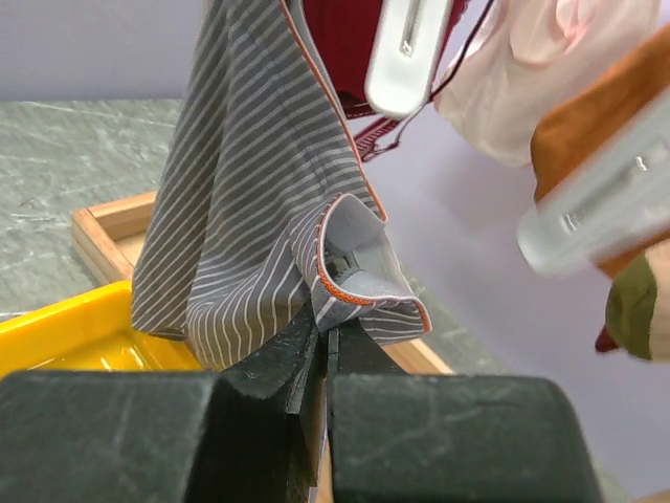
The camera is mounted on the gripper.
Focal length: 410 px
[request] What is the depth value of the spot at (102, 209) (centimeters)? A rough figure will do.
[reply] 44
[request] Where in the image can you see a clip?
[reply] (410, 47)
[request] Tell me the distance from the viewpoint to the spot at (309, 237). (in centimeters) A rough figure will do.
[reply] 14
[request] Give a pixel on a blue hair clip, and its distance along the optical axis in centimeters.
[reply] Not visible
